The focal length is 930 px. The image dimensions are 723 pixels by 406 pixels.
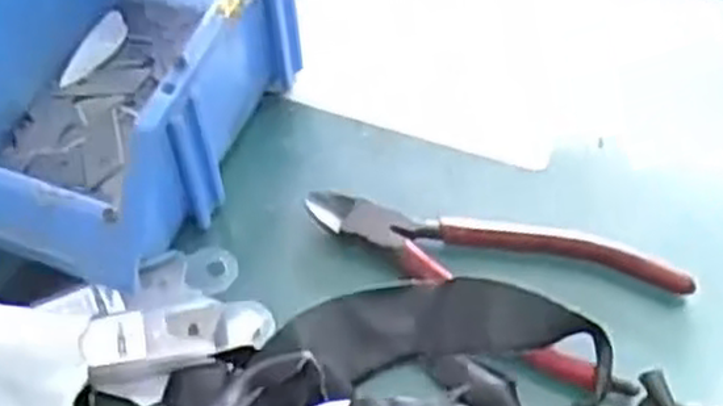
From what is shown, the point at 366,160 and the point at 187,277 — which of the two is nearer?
the point at 187,277

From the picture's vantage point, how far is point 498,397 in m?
0.35

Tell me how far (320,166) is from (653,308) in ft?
0.53

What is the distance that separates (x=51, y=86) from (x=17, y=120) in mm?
25

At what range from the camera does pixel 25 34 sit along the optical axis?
0.44m

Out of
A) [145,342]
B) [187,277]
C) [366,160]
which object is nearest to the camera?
[145,342]

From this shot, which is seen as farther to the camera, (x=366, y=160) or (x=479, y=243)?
(x=366, y=160)

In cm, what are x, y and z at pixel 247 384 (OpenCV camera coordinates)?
(-4.2, 6.8, 34.1)

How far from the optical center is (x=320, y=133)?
44.6cm

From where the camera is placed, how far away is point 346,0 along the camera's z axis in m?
0.52

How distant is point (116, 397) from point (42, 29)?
193 mm

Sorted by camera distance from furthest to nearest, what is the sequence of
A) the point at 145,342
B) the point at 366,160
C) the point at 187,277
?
the point at 366,160 > the point at 187,277 > the point at 145,342

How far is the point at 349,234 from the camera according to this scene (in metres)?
0.39

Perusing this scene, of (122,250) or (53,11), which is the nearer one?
(122,250)

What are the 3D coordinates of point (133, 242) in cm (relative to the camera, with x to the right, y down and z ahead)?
(-8.9, 1.6, 36.2)

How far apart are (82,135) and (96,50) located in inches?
2.34

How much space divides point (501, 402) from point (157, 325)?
13.4 centimetres

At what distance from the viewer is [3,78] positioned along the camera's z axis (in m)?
0.43

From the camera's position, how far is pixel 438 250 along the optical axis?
39.5 cm

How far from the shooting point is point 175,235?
0.40 m

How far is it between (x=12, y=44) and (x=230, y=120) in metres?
0.10

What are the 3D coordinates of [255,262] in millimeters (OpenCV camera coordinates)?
(-45, 26, 397)

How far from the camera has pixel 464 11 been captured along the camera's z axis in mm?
530
